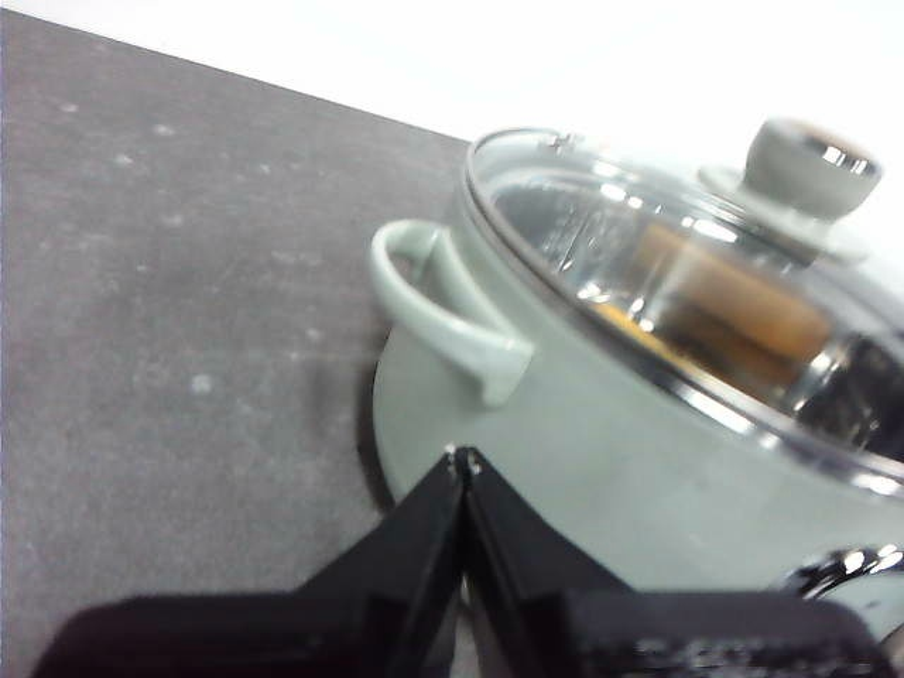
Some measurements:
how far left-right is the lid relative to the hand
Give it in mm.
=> 176 to the right
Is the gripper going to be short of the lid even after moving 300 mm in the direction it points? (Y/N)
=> N
